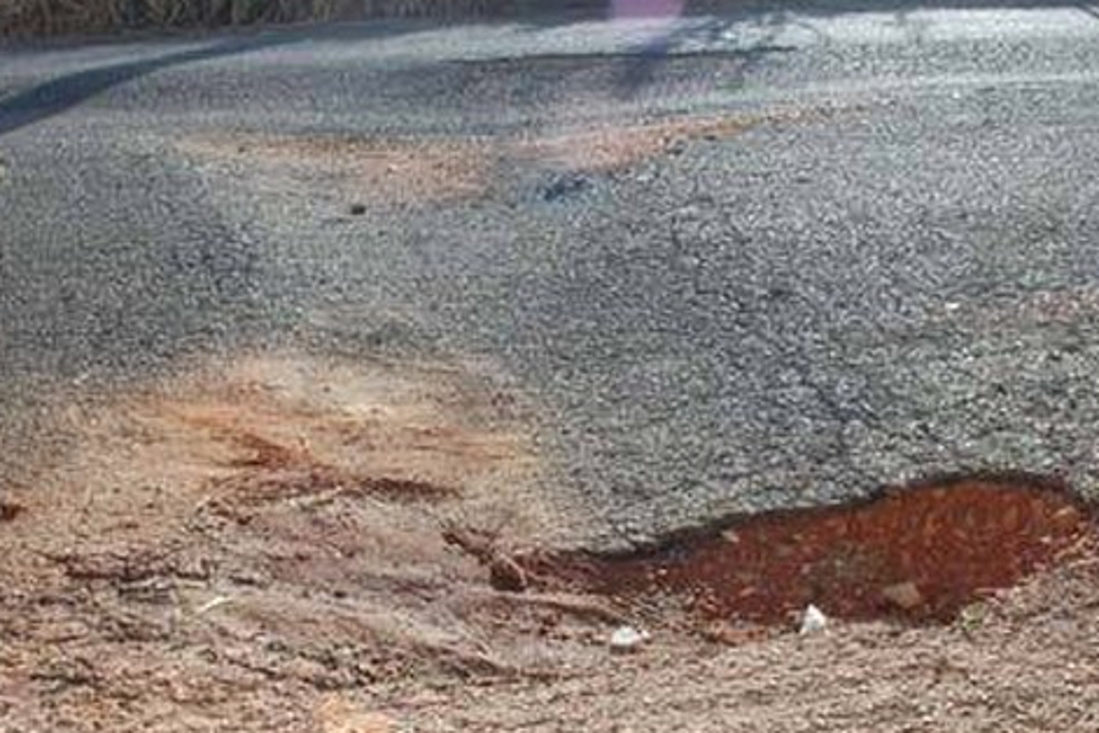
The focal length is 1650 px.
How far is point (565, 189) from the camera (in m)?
7.87
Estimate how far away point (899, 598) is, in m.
4.59
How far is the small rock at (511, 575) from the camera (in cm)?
468.2
